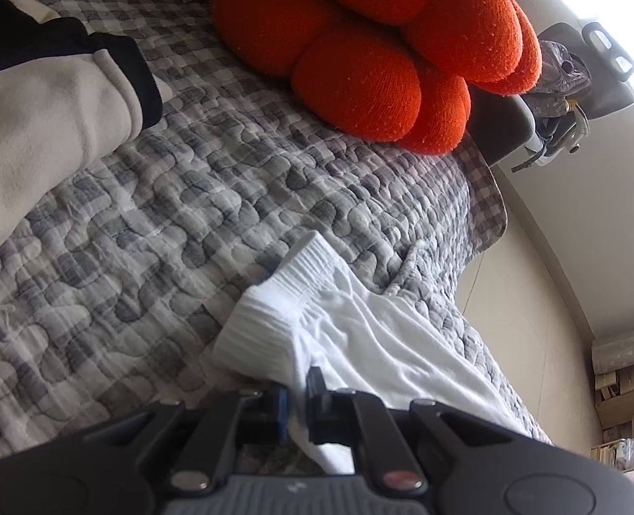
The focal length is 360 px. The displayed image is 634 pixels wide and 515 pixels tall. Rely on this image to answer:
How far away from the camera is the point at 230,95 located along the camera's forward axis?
0.281 metres

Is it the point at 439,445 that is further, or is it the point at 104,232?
the point at 104,232

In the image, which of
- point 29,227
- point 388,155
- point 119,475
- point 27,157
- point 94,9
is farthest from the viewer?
point 388,155

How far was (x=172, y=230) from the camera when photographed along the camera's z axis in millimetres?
196

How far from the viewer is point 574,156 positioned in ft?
5.180

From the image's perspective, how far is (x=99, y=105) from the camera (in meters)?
0.157

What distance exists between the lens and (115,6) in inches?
9.78

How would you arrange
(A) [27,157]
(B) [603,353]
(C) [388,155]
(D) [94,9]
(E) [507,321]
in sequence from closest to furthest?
(A) [27,157] < (D) [94,9] < (C) [388,155] < (E) [507,321] < (B) [603,353]

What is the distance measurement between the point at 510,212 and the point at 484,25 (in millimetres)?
1898

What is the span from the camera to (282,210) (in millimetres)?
247

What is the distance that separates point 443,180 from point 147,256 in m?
0.387

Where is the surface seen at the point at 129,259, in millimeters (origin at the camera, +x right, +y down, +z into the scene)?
(-98, -1, 173)

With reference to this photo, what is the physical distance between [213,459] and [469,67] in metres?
0.357

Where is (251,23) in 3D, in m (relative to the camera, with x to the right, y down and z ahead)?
(-0.055, -0.213, 0.275)

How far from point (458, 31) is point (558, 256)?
2115mm

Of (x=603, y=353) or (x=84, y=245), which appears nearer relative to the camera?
(x=84, y=245)

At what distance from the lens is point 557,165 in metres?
1.664

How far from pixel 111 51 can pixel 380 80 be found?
8.76 inches

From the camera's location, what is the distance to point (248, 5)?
0.271 metres

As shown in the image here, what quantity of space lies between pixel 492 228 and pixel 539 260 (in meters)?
1.663

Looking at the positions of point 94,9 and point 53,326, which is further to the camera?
point 94,9

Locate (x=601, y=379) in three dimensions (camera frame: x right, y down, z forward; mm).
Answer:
(1848, 719, 1702)

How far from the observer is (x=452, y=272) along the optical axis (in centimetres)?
47.0
